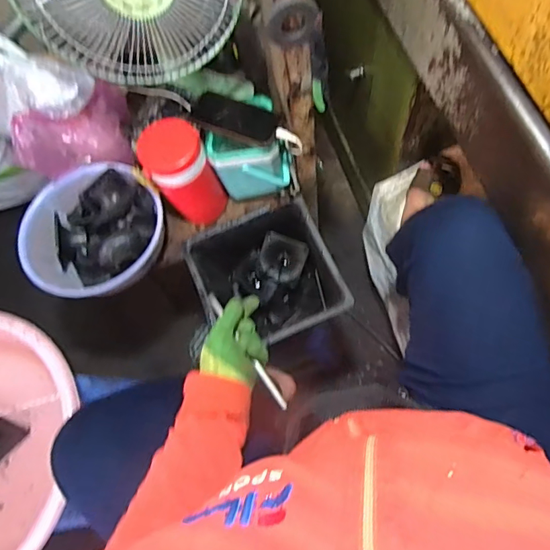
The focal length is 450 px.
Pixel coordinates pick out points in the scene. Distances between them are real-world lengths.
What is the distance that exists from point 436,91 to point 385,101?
257 millimetres

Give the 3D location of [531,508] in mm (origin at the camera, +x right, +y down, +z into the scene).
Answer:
(145, 131, 251)

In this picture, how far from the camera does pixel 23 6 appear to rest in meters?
0.674

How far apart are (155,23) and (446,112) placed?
0.455 meters

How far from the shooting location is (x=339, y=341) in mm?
1117

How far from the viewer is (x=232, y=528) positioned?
28.9cm

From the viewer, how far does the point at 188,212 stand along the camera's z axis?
89.8cm

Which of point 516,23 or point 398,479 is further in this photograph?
point 516,23

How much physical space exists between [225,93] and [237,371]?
0.627 meters

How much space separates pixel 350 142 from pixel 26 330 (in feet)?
2.907

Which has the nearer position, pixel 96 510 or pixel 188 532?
pixel 188 532

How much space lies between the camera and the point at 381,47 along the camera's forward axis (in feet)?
2.694

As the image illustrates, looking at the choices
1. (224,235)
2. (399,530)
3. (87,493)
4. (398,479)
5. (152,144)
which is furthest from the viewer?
(224,235)

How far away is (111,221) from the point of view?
876 mm

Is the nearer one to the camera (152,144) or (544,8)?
(544,8)

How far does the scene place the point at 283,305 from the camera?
0.977m

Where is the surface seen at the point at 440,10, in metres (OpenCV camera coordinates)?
(0.219, -0.350, 0.560)

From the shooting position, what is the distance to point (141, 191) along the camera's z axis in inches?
35.64

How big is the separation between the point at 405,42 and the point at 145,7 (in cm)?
40.1

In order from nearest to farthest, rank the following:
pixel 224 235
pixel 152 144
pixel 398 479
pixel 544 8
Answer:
pixel 398 479
pixel 544 8
pixel 152 144
pixel 224 235

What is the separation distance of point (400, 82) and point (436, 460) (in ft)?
2.284

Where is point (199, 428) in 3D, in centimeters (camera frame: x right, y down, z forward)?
(-8.0, 16.8, 51.9)

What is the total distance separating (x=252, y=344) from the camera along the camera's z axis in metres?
0.600
